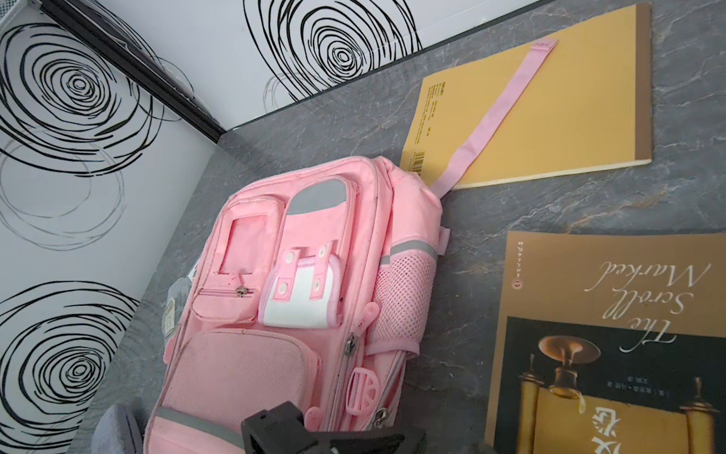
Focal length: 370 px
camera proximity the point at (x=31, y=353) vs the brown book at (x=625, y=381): The brown book at (x=625, y=381)
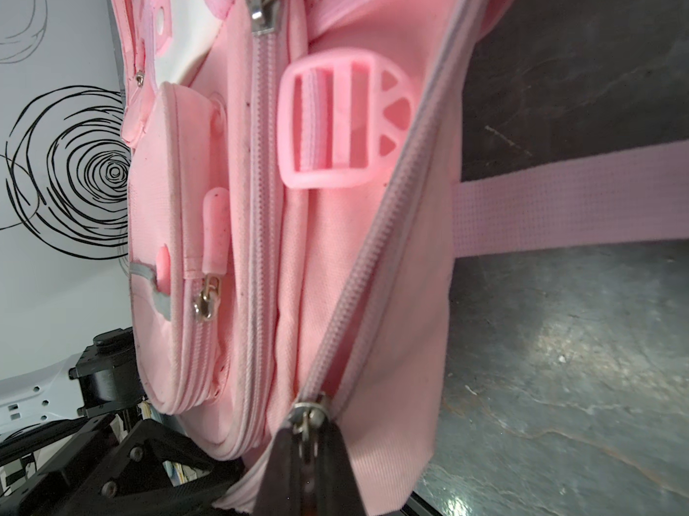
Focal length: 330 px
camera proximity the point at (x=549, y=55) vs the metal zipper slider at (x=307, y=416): The metal zipper slider at (x=307, y=416)
